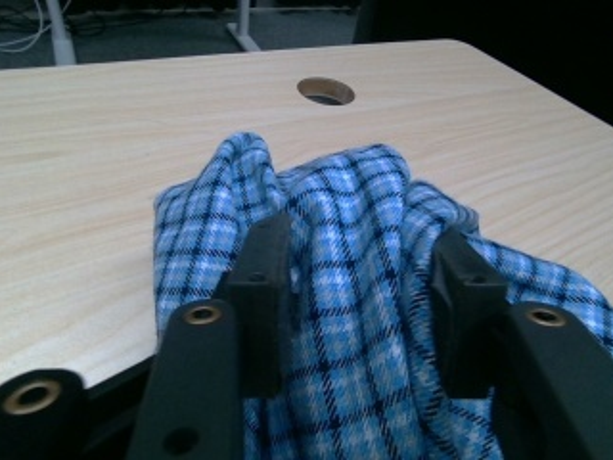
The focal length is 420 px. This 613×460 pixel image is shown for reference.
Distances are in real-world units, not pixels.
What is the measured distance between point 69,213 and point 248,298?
0.593 ft

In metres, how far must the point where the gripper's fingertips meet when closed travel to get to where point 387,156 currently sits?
0.03

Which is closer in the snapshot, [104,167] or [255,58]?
[104,167]

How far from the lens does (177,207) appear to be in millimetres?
123

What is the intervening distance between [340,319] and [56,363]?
12.5 cm

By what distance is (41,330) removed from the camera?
0.17 meters

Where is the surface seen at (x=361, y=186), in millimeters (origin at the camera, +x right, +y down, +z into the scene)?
(15, -11, 111)

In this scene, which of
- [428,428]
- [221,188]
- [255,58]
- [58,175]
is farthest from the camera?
[255,58]

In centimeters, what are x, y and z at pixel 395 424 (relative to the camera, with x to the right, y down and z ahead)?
(1.8, 4.0, 8.5)

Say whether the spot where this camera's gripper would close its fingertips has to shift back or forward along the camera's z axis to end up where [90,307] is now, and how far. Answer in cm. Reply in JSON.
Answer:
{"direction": "forward", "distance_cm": 6.4}

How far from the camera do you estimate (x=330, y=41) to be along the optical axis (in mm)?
2133

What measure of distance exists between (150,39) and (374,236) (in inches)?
81.30

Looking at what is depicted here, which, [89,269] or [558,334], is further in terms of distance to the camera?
[89,269]

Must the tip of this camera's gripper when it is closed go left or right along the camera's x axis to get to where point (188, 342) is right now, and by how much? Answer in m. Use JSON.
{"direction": "left", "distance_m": 0.028}

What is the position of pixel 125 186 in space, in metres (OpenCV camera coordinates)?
(-0.102, -0.024, 0.234)

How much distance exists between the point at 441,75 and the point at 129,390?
435mm

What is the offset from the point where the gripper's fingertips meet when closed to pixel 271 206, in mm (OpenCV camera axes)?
(-21, -14, 1)

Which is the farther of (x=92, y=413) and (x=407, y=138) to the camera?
(x=407, y=138)

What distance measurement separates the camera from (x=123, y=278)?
19.0 cm

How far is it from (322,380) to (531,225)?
0.743 feet

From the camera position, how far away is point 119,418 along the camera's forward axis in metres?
0.06

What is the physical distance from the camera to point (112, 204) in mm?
223

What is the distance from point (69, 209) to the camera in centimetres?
21.5

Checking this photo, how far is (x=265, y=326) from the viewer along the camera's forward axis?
0.07 metres

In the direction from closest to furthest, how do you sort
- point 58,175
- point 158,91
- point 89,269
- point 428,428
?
point 428,428 < point 89,269 < point 58,175 < point 158,91

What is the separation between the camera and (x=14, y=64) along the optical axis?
5.033 ft

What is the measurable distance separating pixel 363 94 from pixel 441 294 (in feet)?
1.03
